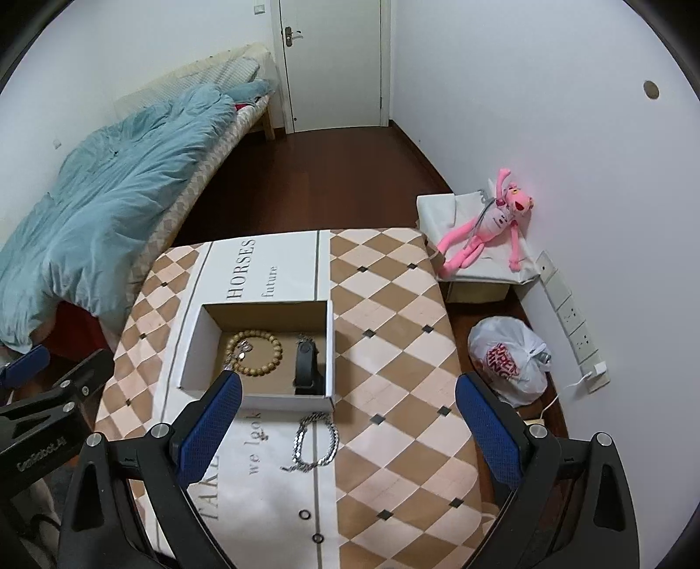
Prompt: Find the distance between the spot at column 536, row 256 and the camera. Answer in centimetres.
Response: 70.0 centimetres

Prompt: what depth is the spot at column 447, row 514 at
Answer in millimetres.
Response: 219 millimetres

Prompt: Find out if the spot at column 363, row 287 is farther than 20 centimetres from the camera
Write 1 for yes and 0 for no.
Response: 1

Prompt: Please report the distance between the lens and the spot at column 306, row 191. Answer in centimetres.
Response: 142.3 centimetres

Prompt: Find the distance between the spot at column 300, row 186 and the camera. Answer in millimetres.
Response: 1465 millimetres

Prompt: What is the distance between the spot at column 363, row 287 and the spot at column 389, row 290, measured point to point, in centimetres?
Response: 4.1 centimetres

